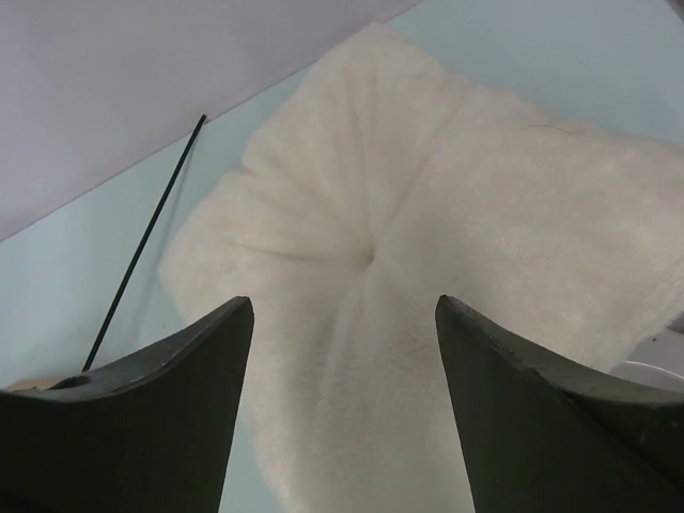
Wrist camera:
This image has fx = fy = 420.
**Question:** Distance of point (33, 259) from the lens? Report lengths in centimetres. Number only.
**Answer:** 62.1

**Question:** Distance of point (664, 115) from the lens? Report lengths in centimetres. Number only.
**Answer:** 32.1

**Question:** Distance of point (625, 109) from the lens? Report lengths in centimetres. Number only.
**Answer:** 33.4

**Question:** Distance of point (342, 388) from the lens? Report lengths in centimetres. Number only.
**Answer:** 25.0

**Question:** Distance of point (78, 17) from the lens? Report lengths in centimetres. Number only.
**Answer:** 38.5

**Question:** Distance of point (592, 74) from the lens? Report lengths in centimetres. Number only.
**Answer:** 35.5

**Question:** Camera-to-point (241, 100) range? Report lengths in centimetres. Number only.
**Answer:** 51.9

